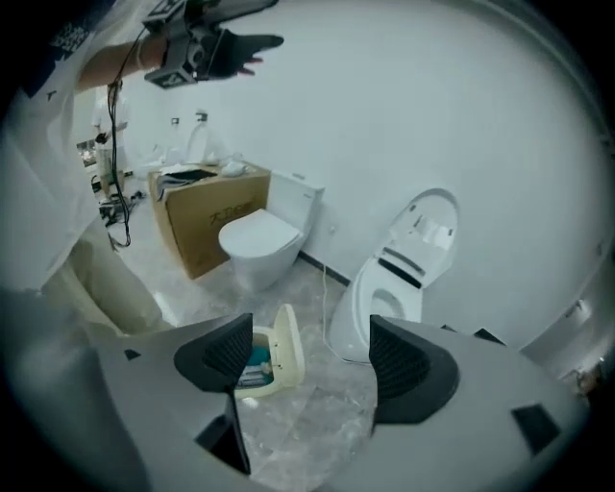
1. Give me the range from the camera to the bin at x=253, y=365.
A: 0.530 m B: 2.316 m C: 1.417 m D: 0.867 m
A: 0.530 m
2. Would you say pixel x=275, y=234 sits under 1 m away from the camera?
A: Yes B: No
A: Yes
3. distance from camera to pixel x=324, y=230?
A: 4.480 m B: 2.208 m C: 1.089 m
C: 1.089 m
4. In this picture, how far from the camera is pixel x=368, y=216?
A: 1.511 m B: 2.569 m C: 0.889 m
C: 0.889 m
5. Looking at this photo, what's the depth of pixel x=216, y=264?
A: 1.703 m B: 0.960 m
B: 0.960 m
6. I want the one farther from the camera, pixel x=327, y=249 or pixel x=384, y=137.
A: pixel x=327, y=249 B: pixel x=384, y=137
A: pixel x=327, y=249
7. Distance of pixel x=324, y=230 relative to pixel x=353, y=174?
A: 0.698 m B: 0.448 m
B: 0.448 m
